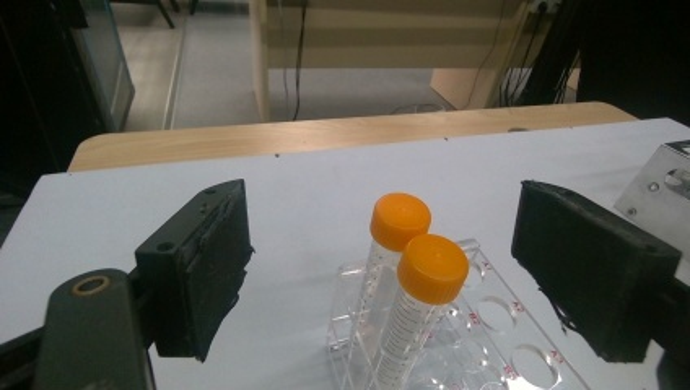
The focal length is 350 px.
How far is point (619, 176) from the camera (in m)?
0.390
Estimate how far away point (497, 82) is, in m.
1.720
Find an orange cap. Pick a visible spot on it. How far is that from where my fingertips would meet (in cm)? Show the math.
Where the fingertips would meet: at (375, 201), depth ≈ 11.2 cm
Orange cap: at (401, 218), depth ≈ 12.3 cm
Ahead = object depth - fingertip depth = 12.3 - 11.2 = 1.1 cm
Right of the fingertips ≈ 1.0 cm
Down from the fingertips ≈ 0.6 cm
Straight-line distance = sqrt(ahead^2 + right^2 + down^2) = sqrt(1.1^2 + 1.0^2 + 0.6^2) = 1.6 cm
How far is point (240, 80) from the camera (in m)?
2.145
